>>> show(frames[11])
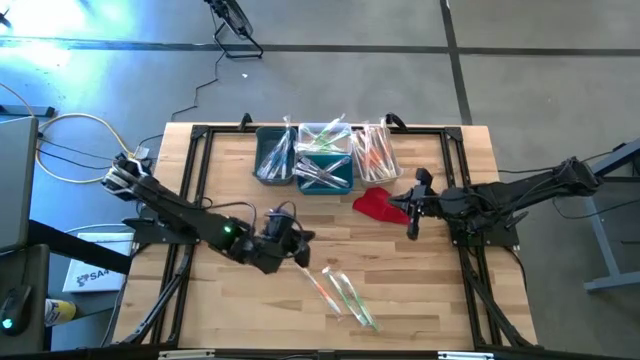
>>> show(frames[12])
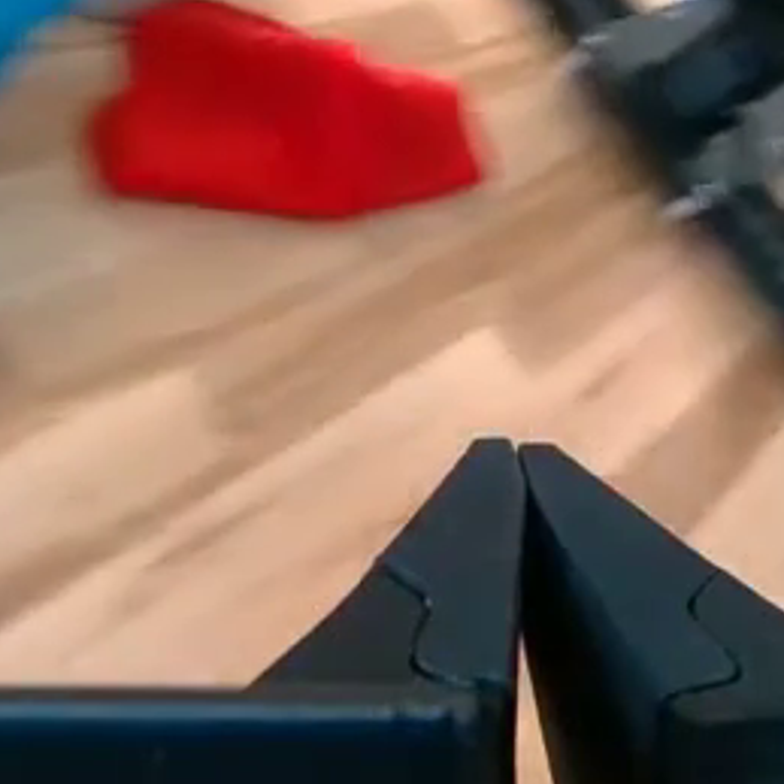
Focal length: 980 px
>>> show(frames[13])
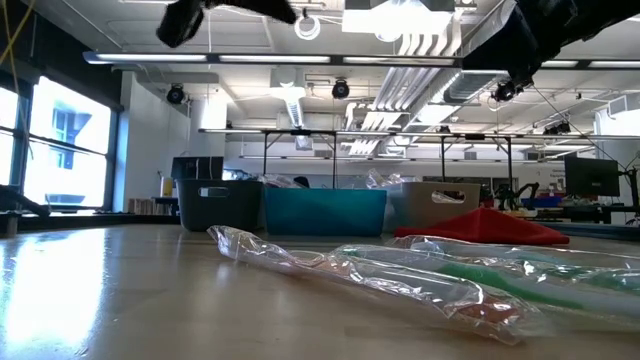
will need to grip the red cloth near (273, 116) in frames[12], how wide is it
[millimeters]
About 80 mm
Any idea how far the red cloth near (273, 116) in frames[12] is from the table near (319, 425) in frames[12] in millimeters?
About 129 mm
